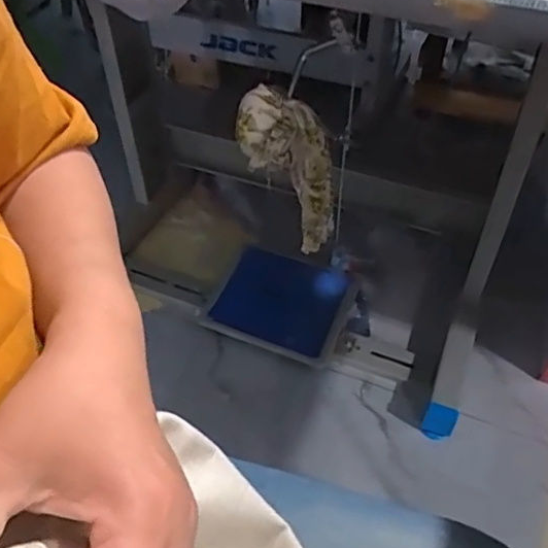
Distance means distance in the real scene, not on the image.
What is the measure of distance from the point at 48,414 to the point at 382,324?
1102 mm

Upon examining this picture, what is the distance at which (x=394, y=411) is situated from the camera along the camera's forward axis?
3.703 ft

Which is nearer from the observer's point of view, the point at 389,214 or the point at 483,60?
the point at 389,214

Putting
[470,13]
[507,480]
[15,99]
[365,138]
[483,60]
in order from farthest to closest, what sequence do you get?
[483,60] > [365,138] > [507,480] > [470,13] > [15,99]

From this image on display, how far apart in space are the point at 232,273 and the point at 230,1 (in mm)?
981

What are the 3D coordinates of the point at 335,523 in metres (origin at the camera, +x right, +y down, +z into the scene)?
(0.040, 0.164, 0.389)

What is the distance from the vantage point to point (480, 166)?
5.147 feet

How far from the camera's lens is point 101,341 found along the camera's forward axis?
239 millimetres

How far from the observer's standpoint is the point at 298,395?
1154 mm

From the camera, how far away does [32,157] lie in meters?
0.337

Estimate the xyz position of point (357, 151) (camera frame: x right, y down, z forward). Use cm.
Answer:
(23.5, -34.2, 168.6)

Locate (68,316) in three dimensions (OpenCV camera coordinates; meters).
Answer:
(-0.086, 0.018, 0.249)

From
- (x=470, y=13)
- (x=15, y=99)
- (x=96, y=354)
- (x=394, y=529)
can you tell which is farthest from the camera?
(x=470, y=13)

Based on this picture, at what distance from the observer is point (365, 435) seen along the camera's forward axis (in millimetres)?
1112

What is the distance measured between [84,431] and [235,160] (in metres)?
1.146

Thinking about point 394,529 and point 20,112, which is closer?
point 20,112

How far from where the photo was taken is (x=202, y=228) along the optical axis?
1.507 m

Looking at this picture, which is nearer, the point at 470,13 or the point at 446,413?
the point at 470,13

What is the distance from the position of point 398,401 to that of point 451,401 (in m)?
0.098

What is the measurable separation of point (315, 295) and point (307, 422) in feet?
0.876

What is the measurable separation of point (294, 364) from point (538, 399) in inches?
18.22

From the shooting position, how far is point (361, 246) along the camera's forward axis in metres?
1.332

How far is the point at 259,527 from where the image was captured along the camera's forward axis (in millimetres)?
362
